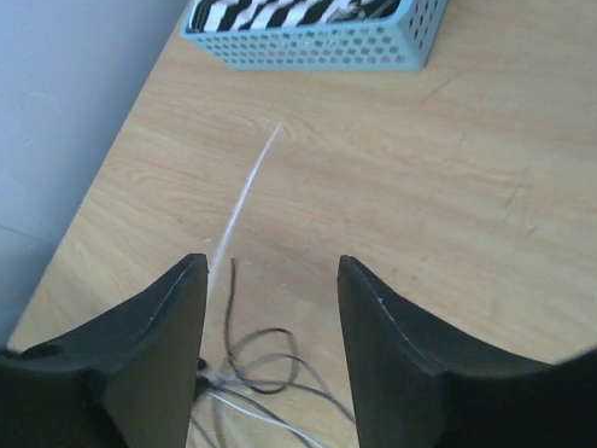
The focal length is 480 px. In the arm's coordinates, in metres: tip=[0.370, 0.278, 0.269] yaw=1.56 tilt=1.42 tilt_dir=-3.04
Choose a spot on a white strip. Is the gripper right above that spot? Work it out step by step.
White strip: pixel (281, 424)
Spot straight below the gripper: (489, 376)
Error right in the image ≈ -0.175 m
Error up in the image ≈ -0.023 m
Image right, in the arm's axes = (cos(yaw), sin(yaw)) = (cos(1.56), sin(1.56)) = (0.011, 1.000)
Image up, in the arm's axes = (-sin(yaw), cos(yaw)) = (-1.000, 0.011)
Move = error right · image right + error up · image up = -0.175 · (0.011, 1.000) + (-0.023) · (-1.000, 0.011) = (0.021, -0.175) m
Goal = tip + move = (0.370, 0.278) + (0.021, -0.175) = (0.391, 0.103) m
Length of the move = √(0.021² + (-0.175)²) = 0.176 m
Lined up (within 0.02 m)? 0.176 ≥ 0.02, so no
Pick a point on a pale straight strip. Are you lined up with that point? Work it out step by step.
Pale straight strip: pixel (252, 175)
Spot straight below the gripper: (489, 376)
Error right in the image ≈ -0.203 m
Error up in the image ≈ 0.230 m
Image right, in the arm's axes = (cos(yaw), sin(yaw)) = (cos(1.56), sin(1.56)) = (0.011, 1.000)
Image up, in the arm's axes = (-sin(yaw), cos(yaw)) = (-1.000, 0.011)
Move = error right · image right + error up · image up = -0.203 · (0.011, 1.000) + 0.230 · (-1.000, 0.011) = (-0.232, -0.200) m
Goal = tip + move = (0.370, 0.278) + (-0.232, -0.200) = (0.138, 0.078) m
Length of the move = √((-0.232)² + (-0.200)²) = 0.306 m
Lined up (within 0.02 m)? 0.306 ≥ 0.02, so no
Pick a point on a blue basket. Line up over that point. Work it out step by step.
Blue basket: pixel (397, 42)
Spot straight below the gripper: (489, 376)
Error right in the image ≈ -0.005 m
Error up in the image ≈ 0.268 m
Image right, in the arm's axes = (cos(yaw), sin(yaw)) = (cos(1.56), sin(1.56)) = (0.011, 1.000)
Image up, in the arm's axes = (-sin(yaw), cos(yaw)) = (-1.000, 0.011)
Move = error right · image right + error up · image up = -0.005 · (0.011, 1.000) + 0.268 · (-1.000, 0.011) = (-0.268, -0.002) m
Goal = tip + move = (0.370, 0.278) + (-0.268, -0.002) = (0.102, 0.276) m
Length of the move = √((-0.268)² + (-0.002)²) = 0.268 m
Already lined up (within 0.02 m)? 0.268 ≥ 0.02, so no
